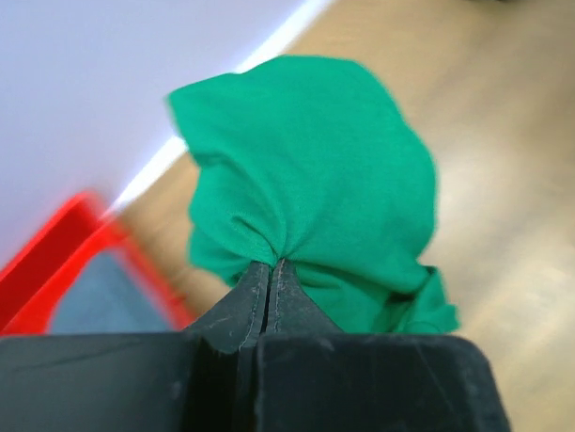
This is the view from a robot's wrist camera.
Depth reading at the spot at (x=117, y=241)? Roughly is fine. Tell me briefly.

That's 0.57 metres.

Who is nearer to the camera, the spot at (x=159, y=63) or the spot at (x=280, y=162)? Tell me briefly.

The spot at (x=280, y=162), by the look of it.

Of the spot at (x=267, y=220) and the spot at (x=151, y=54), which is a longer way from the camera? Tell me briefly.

The spot at (x=151, y=54), I'd say.

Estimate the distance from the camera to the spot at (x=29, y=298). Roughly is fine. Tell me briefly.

It's roughly 0.60 metres from the lens.

